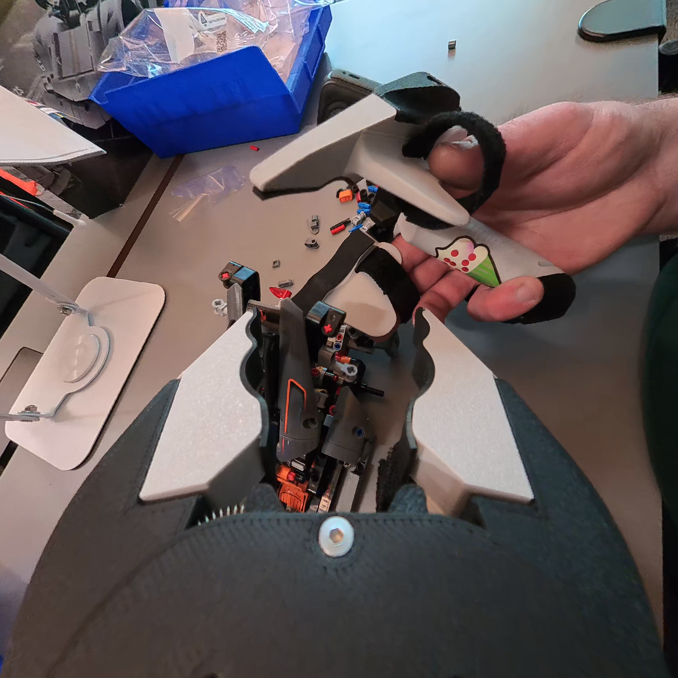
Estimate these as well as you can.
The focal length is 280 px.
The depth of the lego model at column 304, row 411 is 150 mm.
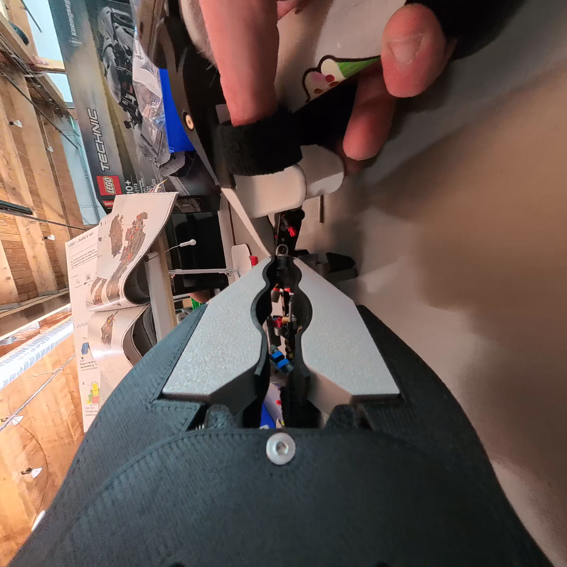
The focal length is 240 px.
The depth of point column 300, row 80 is 107 mm.
